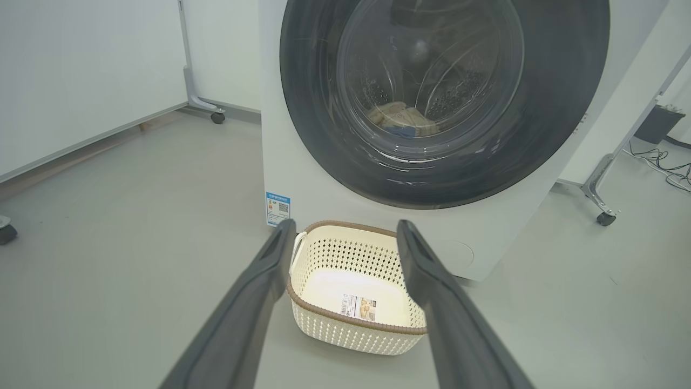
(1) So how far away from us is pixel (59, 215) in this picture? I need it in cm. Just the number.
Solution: 67.9
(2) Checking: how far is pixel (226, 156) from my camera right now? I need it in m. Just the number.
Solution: 1.040
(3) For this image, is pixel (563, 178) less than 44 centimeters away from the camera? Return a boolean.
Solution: false
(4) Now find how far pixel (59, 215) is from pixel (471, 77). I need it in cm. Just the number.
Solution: 105.0
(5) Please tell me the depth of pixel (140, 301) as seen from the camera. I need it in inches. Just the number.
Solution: 20.7
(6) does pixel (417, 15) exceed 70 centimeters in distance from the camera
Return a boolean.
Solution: false
